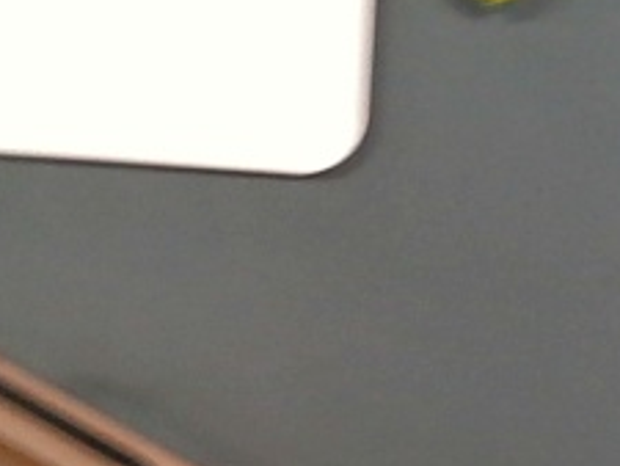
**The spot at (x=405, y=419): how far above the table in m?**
0.000

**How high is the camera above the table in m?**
0.658

